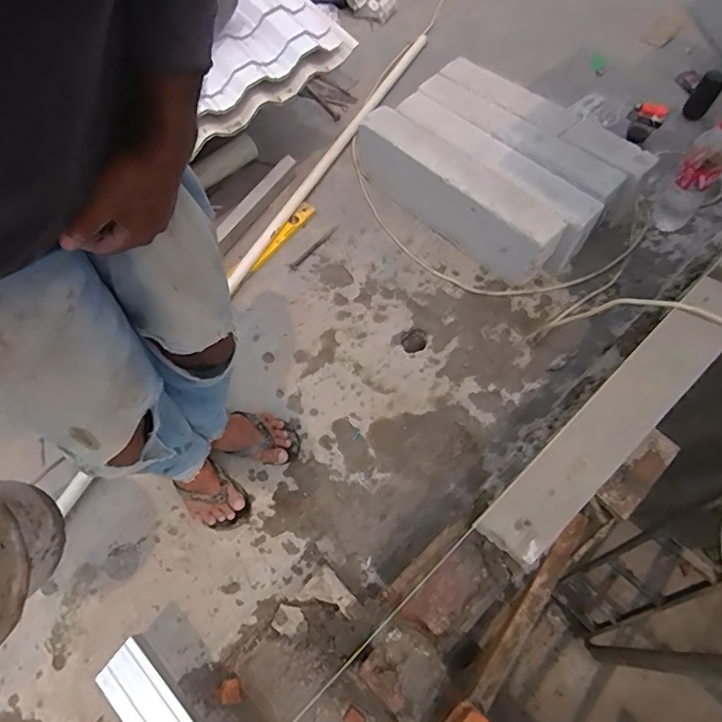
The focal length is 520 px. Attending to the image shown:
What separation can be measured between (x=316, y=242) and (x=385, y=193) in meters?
0.242

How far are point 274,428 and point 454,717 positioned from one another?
600mm

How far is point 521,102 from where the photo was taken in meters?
1.346

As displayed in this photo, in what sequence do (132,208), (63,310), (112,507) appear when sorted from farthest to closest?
1. (112,507)
2. (63,310)
3. (132,208)

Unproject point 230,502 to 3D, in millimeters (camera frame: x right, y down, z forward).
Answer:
(-264, 284, 1047)

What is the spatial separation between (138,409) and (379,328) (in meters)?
0.744

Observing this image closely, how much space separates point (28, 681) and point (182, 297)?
2.809ft

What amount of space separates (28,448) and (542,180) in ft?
4.420

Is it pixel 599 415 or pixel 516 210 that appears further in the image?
pixel 516 210

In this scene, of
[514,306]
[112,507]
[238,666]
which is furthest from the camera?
[514,306]

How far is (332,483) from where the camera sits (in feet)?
3.629

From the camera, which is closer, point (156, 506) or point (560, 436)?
point (560, 436)

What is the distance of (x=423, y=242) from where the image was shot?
4.701 feet

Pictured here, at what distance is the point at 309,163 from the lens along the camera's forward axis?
59.53 inches

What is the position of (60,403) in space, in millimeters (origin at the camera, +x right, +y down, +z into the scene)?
(-341, 48, 576)

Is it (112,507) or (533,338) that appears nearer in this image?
(112,507)

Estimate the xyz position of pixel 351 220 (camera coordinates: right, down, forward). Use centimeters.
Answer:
(-2.7, -40.4, 146.6)

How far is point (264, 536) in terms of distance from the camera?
1.053m

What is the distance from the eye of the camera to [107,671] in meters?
0.773

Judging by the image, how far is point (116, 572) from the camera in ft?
3.404

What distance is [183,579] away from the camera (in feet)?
3.378

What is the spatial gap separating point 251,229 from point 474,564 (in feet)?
3.297

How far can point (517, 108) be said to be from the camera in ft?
4.396
